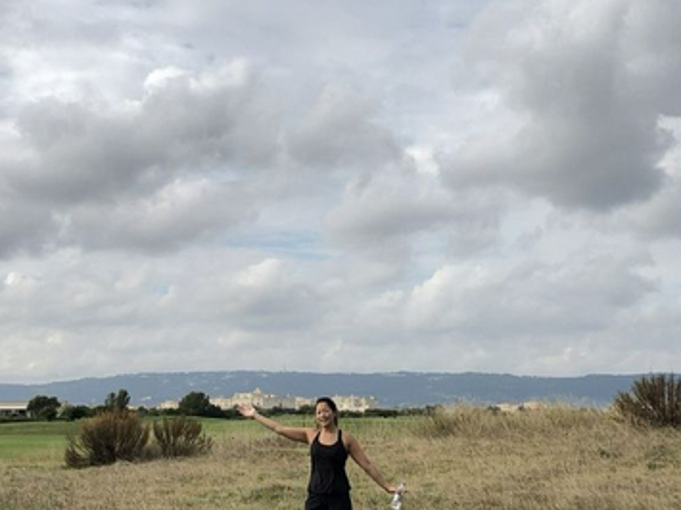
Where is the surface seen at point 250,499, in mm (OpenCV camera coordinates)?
(-1461, 3955, 17220)

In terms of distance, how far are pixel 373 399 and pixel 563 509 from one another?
1426 inches

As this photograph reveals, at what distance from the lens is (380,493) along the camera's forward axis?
1767 centimetres

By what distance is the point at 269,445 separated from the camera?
3037cm

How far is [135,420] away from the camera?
2869 cm

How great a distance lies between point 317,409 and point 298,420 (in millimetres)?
20782

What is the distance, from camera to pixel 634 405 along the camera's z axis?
29573 mm

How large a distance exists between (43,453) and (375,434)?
10.1 metres

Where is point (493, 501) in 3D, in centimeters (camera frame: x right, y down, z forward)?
(222, 359, 1560)

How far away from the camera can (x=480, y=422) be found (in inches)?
1251

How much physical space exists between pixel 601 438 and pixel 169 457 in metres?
11.2

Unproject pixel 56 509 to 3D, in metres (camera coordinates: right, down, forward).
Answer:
(-4.19, 3.76, 15.68)

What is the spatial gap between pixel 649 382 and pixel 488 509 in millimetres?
16117

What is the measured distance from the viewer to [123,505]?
1572 cm

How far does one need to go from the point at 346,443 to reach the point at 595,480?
8633mm

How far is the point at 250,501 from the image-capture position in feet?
55.7

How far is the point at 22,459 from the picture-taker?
28.2 meters

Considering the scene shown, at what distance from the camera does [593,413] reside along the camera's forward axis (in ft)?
104
